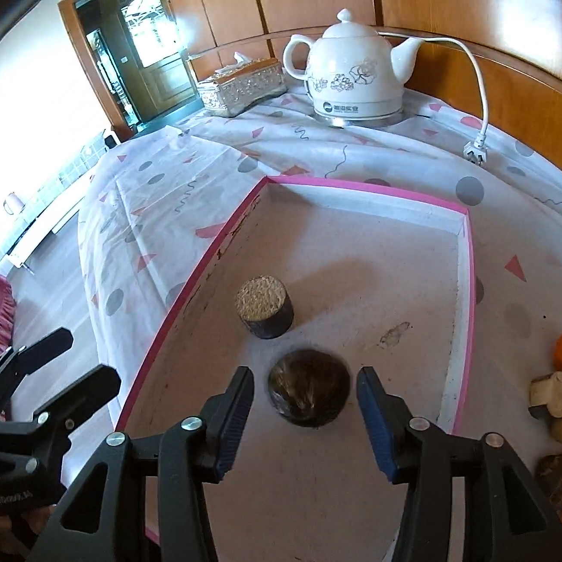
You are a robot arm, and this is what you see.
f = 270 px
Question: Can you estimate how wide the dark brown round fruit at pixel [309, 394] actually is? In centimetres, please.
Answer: 4.5 centimetres

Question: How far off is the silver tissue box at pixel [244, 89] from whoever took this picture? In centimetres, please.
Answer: 41.6 centimetres

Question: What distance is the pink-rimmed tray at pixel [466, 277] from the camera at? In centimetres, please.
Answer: 15.5 centimetres

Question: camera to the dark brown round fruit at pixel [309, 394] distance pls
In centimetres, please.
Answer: 13.1 centimetres

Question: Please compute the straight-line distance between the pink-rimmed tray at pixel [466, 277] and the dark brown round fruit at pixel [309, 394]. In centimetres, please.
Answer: 12.6 centimetres

